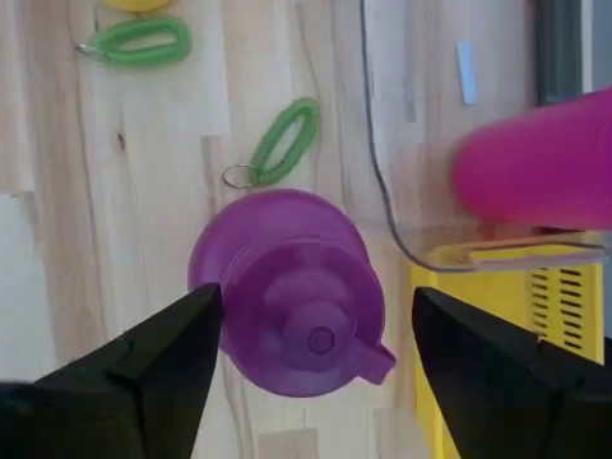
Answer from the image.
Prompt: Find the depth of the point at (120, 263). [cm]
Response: From the viewpoint of this photo, the point at (120, 263) is 27.3 cm away.

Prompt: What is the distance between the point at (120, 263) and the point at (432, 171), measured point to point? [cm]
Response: The segment joining the point at (120, 263) and the point at (432, 171) has a length of 22.9 cm.

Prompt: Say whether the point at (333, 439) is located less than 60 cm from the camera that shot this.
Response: yes

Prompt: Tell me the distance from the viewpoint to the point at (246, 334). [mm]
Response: The point at (246, 334) sits 109 mm from the camera.

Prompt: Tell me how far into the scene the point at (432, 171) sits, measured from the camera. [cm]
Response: Seen from the camera, the point at (432, 171) lies at a depth of 30.8 cm.

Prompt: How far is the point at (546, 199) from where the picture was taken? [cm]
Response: The range from the camera to the point at (546, 199) is 22.4 cm.

